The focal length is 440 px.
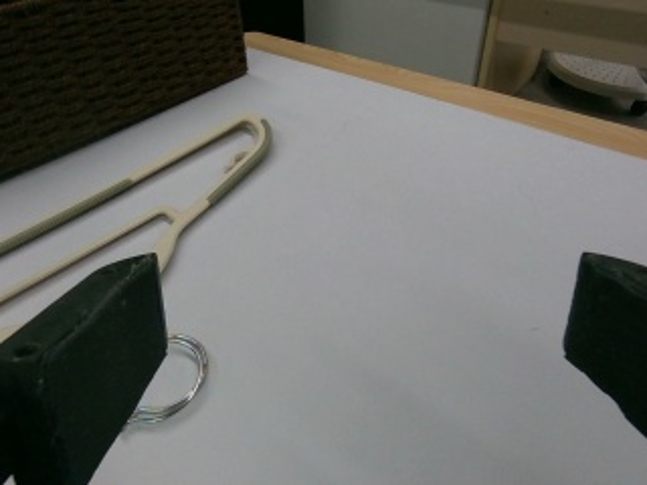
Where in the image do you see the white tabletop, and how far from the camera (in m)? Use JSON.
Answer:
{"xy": [423, 221], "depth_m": 0.317}

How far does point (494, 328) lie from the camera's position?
24.7 cm

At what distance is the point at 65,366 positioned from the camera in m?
0.062

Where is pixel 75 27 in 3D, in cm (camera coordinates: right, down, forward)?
(-21.0, -18.3, 37.0)

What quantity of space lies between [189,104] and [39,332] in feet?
1.498

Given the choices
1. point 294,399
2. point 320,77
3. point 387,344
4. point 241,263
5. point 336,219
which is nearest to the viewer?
point 294,399

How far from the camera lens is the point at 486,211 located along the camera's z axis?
322mm

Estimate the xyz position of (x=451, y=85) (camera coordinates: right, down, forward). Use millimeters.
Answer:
(153, -187, 522)

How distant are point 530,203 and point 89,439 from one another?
327mm

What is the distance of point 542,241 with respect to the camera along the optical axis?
0.296m

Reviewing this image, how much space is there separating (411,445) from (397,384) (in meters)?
0.031

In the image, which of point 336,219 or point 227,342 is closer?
point 227,342

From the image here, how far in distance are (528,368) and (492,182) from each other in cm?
16.6

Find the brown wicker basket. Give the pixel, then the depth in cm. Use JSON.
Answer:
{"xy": [49, 81], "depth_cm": 37.2}

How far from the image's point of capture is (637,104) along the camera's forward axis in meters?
1.591

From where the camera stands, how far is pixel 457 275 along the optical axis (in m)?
0.277

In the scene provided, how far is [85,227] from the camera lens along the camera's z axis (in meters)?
0.332

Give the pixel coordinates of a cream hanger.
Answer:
[69, 213]

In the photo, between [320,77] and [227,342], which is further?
[320,77]

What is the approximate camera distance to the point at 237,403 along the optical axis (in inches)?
8.75
